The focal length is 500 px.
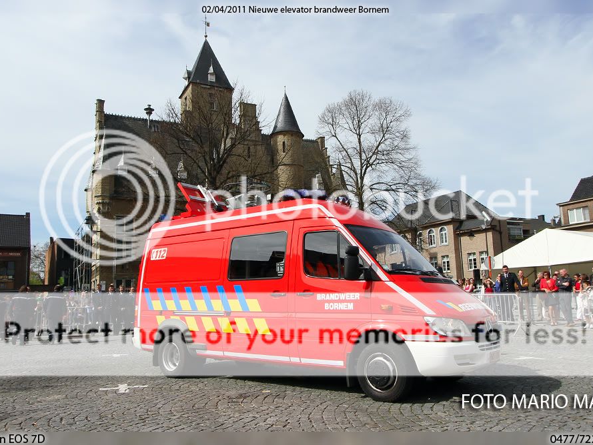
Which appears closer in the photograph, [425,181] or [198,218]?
[198,218]

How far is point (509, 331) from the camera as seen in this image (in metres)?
15.1

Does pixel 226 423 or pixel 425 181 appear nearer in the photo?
pixel 226 423

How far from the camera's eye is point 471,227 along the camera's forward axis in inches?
2296

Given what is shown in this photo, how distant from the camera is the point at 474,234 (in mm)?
57166

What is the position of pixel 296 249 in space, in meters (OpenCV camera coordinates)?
(0.00, 0.40, 7.27)

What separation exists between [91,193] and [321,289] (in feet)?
189

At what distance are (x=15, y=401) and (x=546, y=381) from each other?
7.46 m

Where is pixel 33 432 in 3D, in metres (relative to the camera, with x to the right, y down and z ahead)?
(-2.78, 2.22, 5.30)

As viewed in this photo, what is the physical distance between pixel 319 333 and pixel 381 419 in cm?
157

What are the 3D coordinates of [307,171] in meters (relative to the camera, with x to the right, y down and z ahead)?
(1.05, -4.98, 49.35)

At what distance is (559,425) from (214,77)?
6120cm

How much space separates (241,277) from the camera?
25.7 ft

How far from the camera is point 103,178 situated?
57549 mm

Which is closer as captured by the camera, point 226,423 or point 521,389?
point 226,423

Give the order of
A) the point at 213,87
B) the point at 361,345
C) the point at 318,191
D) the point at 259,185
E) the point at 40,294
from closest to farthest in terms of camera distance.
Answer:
the point at 361,345
the point at 318,191
the point at 40,294
the point at 259,185
the point at 213,87

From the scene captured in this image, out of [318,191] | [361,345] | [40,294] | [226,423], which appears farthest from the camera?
[40,294]

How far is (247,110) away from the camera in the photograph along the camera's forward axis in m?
32.1

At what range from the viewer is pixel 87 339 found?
57.5ft

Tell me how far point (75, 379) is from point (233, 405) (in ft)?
12.3

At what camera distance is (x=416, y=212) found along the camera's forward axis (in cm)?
4205

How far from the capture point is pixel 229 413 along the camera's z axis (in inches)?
235

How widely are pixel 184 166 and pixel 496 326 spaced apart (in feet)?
97.0
